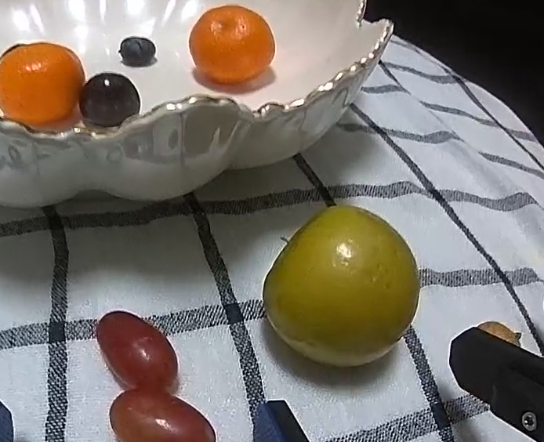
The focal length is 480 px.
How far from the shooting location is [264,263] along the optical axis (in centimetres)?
17.6

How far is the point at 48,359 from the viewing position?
0.13m

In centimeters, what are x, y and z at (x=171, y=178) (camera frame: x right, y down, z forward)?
(-3.1, -1.3, 14.7)

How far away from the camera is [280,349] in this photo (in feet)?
0.49

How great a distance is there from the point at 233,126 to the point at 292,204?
7.5 centimetres

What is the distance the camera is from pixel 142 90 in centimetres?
24.5

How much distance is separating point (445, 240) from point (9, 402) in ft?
0.59

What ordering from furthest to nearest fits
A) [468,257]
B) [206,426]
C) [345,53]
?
[345,53]
[468,257]
[206,426]

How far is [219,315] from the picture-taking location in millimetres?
155

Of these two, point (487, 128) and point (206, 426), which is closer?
point (206, 426)

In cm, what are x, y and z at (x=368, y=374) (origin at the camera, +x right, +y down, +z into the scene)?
(3.3, 4.7, 14.8)

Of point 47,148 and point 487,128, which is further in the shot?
point 487,128

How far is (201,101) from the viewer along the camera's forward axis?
11.8 cm

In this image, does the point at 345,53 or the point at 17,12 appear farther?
the point at 17,12

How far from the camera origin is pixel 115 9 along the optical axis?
0.996 feet

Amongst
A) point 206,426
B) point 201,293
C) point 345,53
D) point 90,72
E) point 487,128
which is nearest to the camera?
point 206,426

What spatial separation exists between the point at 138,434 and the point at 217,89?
0.630ft

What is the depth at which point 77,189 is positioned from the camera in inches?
5.66

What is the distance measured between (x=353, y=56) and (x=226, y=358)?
0.14 m

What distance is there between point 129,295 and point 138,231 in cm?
3.1

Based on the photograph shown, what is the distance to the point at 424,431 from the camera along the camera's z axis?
13.6cm

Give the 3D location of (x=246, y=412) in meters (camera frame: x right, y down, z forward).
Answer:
(-0.006, 0.055, 0.131)

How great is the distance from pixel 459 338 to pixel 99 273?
0.12 metres
